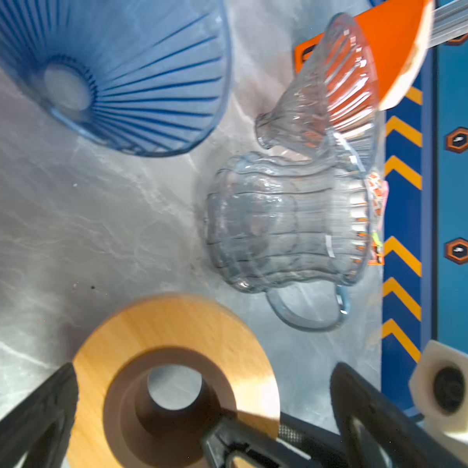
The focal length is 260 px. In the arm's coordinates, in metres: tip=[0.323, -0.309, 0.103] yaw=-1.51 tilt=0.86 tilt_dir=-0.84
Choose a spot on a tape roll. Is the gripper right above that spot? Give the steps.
Tape roll: pixel (174, 328)
Where the gripper would land: (165, 358)
Error right in the image ≈ 0.004 m
Error up in the image ≈ 0.011 m
Image right, in the arm's axes = (cos(yaw), sin(yaw)) = (cos(-1.51), sin(-1.51)) = (0.061, -0.998)
Image up, in the arm's axes = (-sin(yaw), cos(yaw)) = (0.998, 0.061)
Move = error right × image right + error up × image up = 0.004 × (0.061, -0.998) + 0.011 × (0.998, 0.061) = (0.011, -0.003) m
Target = tip + move = (0.323, -0.309) + (0.011, -0.003) = (0.334, -0.312) m
Distance to move = √(0.011² + (-0.003)²) = 0.011 m
Lined up (within 0.02 m)? 0.011 < 0.02, so yes
